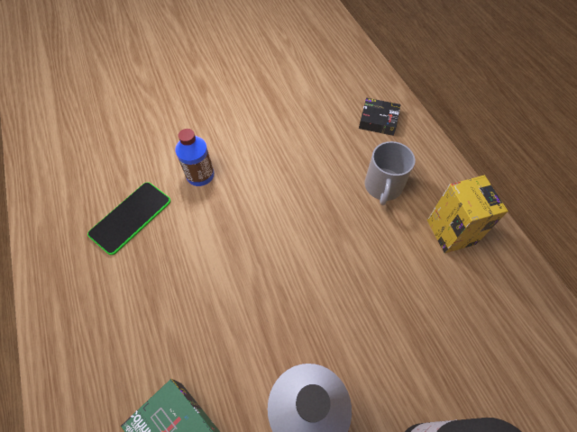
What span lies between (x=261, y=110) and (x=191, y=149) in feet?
0.840

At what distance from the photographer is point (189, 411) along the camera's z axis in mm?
561

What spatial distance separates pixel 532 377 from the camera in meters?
0.639

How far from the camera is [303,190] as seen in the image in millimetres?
818

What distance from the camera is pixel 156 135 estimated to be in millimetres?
893

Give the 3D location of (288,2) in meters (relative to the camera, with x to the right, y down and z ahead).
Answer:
(0.001, -0.615, 1.131)

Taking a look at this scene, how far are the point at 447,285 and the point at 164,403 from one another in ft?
1.677

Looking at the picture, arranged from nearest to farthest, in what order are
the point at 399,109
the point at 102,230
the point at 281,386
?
the point at 281,386 < the point at 102,230 < the point at 399,109

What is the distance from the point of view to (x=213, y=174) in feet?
2.723

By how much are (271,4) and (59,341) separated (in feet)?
3.268

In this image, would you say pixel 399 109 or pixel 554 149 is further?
pixel 554 149

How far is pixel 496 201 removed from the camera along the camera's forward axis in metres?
0.650

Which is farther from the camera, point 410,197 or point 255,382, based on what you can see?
point 410,197

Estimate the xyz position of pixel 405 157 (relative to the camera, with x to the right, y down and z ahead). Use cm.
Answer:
(23.1, -11.5, 77.8)

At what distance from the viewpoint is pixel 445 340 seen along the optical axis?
66.9 centimetres

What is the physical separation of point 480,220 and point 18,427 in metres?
1.354

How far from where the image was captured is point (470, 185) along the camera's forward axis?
0.665 meters

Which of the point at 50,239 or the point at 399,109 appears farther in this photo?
the point at 399,109

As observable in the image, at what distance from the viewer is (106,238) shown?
758 millimetres

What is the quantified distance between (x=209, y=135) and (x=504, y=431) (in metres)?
0.752

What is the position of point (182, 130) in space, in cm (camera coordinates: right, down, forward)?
(-19.7, -15.8, 73.3)

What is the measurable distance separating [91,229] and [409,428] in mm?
661

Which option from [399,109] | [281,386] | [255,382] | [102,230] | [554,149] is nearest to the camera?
[281,386]
